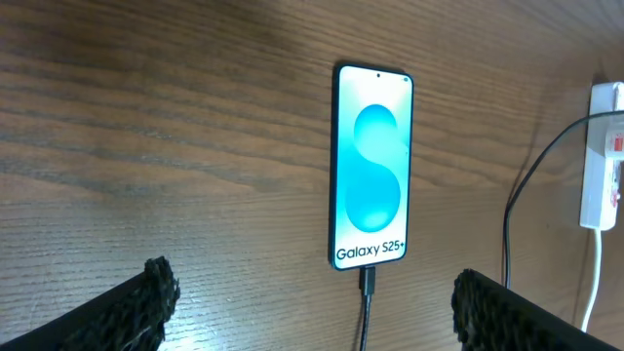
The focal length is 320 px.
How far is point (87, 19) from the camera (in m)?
0.164
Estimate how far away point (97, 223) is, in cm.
17.4
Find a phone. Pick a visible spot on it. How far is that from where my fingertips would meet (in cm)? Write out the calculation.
Where the fingertips would meet: at (310, 287), depth ~ 9.5 cm
Phone: at (373, 91), depth ~ 24.7 cm
Ahead = object depth - fingertip depth = 24.7 - 9.5 = 15.2 cm
Right of the fingertips ~ 4.8 cm
Down from the fingertips ~ -9.9 cm
Total distance = sqrt(ahead**2 + right**2 + down**2) = sqrt(15.2**2 + 4.8**2 + (-9.9)**2) = 18.8 cm
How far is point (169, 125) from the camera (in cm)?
18.7
